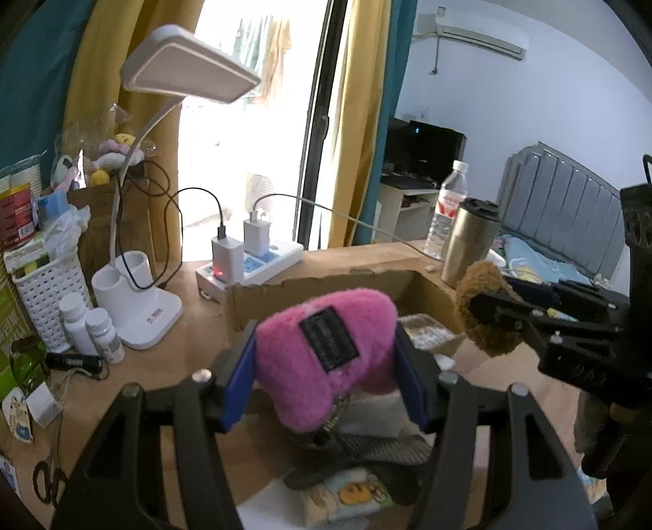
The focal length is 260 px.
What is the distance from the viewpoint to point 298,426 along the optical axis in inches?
3.52

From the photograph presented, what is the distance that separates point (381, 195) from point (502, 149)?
1.322 m

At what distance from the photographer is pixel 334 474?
143 millimetres

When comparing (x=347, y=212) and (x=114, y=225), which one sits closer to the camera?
(x=114, y=225)

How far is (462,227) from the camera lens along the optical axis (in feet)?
1.304

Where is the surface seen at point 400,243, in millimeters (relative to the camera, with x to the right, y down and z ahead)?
(178, -51, 595)

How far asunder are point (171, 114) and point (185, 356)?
392 mm

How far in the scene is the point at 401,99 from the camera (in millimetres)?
1735

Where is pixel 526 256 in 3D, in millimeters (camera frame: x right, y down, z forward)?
(1307, -55, 1291)

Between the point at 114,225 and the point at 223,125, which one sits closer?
the point at 114,225

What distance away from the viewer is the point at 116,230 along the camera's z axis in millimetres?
221

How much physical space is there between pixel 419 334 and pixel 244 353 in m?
0.221

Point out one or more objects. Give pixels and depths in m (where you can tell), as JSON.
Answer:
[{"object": "open cardboard box", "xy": [317, 290]}, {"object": "white perforated basket", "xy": [50, 290]}, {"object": "brown plush", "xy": [494, 280], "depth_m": 0.152}, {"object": "worktop", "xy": [167, 369], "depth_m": 0.220}, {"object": "pink plush", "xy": [325, 357], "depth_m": 0.094}]

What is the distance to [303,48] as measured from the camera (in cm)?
118.0

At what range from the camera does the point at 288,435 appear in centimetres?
19.2

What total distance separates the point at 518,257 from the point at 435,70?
164.0 cm

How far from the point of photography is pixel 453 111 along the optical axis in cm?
162.3

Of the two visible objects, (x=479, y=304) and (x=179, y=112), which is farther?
(x=179, y=112)
